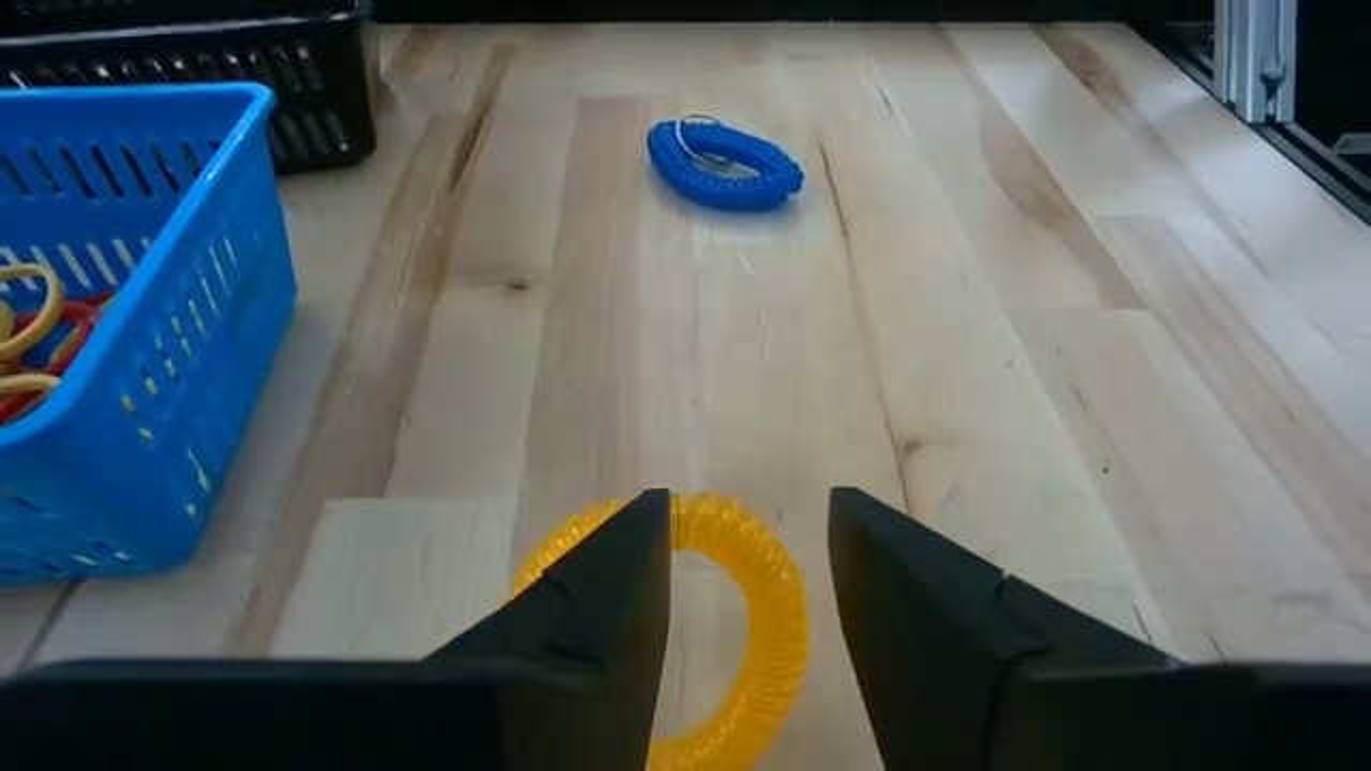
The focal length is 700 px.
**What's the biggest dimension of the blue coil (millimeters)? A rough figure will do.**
57 mm

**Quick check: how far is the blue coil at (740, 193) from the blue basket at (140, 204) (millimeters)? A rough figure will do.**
169 mm

